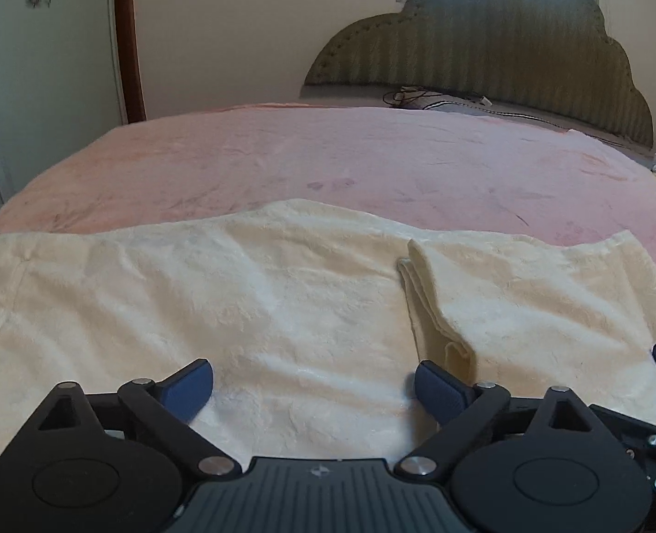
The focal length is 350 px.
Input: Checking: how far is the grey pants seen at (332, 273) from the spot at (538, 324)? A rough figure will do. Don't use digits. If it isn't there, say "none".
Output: none
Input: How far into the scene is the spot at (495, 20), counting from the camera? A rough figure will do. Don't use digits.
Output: One hundred seven centimetres.
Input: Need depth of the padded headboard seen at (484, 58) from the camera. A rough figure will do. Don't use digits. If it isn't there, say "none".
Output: One hundred eighteen centimetres.
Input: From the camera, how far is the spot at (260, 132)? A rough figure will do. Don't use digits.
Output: Forty-nine centimetres.
